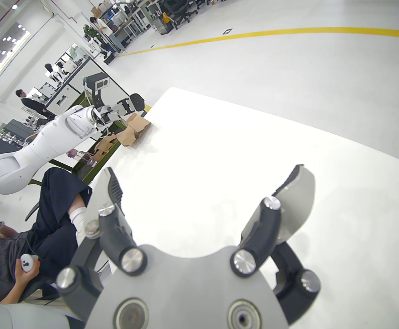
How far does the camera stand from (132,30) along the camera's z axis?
13.853 feet

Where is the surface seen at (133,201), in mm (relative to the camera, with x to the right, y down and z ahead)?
(-199, 142, 480)

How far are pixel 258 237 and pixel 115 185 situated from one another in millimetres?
90

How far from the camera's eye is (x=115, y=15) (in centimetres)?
380.6

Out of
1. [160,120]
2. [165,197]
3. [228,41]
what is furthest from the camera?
[228,41]

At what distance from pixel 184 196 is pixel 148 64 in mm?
3382

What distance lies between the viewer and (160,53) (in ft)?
9.676

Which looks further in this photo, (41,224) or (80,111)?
(41,224)

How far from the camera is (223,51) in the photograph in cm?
187.3

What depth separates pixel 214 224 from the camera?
1.036 feet

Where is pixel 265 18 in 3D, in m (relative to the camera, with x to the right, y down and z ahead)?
(0.960, -1.875, 1.818)

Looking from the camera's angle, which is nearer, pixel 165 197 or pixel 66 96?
pixel 165 197

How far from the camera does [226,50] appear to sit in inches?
72.91

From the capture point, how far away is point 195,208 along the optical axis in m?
0.358

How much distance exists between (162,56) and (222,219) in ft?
10.985

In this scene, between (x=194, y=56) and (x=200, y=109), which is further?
(x=194, y=56)

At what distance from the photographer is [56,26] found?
4.357 m

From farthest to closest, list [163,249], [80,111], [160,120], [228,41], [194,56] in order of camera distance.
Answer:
[194,56], [228,41], [160,120], [80,111], [163,249]

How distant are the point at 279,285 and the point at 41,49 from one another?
766.2 centimetres

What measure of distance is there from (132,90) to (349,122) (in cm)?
295.5

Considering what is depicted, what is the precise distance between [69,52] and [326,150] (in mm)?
6771

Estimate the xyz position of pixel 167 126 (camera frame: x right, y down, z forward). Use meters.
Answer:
(-0.104, -0.124, 0.580)

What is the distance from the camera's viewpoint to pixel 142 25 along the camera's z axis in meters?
4.179
